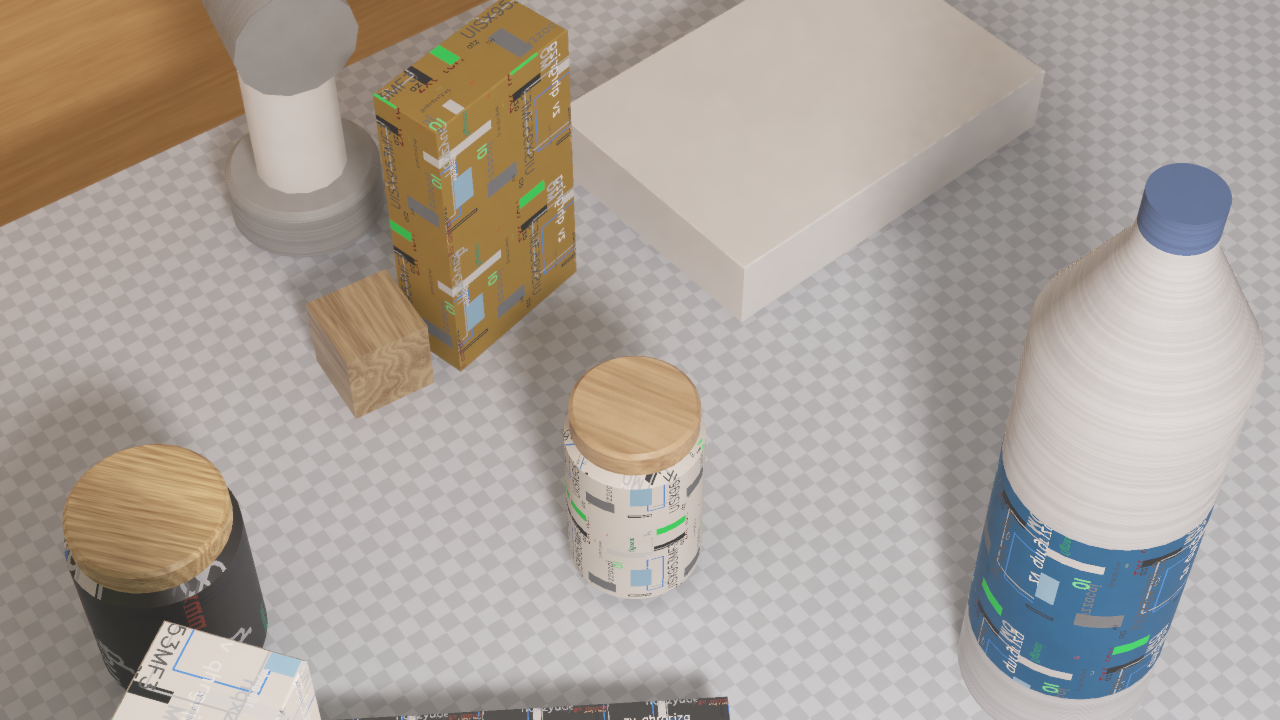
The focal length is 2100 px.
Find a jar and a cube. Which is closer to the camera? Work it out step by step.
Jar: at (159, 553), depth ≈ 88.3 cm
Cube: at (371, 343), depth ≈ 103.4 cm
Comparison: 88.3 < 103.4
Closer to the camera: jar
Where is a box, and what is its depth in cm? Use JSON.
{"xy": [481, 177], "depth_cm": 99.8}
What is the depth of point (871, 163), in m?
1.116
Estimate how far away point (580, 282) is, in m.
1.120
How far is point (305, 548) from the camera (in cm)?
101.1
